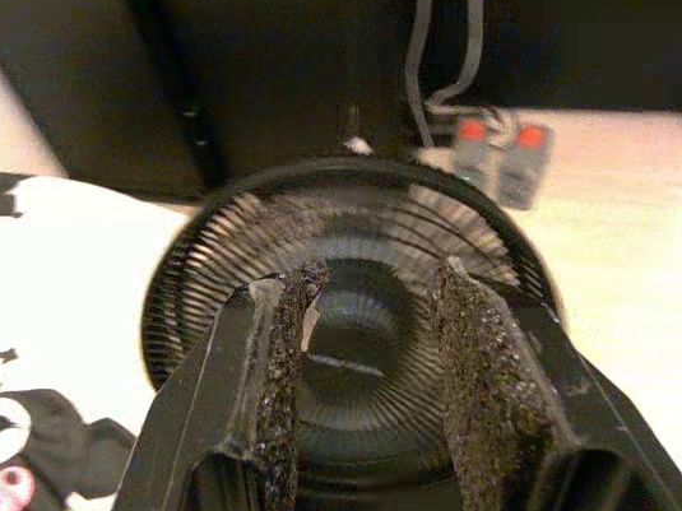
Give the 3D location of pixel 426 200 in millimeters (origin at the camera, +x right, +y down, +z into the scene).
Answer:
(59, -38, 363)

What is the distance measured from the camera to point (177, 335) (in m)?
0.419

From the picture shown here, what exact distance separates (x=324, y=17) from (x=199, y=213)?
0.659 metres

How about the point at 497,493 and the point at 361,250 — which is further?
the point at 361,250

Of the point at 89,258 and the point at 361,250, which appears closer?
the point at 361,250

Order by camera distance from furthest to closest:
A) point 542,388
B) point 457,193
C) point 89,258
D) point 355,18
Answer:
point 355,18
point 89,258
point 457,193
point 542,388

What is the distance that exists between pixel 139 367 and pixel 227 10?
72.5 cm

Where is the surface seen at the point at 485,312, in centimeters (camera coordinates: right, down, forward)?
(2.2, 0.9, 8.0)

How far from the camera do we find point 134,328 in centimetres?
46.4

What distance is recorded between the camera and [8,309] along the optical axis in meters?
0.465

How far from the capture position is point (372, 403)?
446mm

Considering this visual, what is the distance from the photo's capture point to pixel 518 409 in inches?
2.64

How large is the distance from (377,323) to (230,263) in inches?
4.84

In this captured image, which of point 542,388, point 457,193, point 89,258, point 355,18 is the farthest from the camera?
point 355,18

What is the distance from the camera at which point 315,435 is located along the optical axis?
1.565 ft

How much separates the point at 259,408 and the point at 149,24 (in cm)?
106.7

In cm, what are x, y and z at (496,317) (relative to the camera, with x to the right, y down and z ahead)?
(2.3, 0.9, 7.7)

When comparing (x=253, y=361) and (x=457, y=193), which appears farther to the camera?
(x=457, y=193)

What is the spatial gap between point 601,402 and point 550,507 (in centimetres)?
1.4

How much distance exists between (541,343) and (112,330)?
0.453 metres

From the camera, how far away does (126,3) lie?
90.5 cm

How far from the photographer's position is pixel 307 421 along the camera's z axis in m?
0.474

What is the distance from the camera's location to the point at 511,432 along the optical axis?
6.8 centimetres
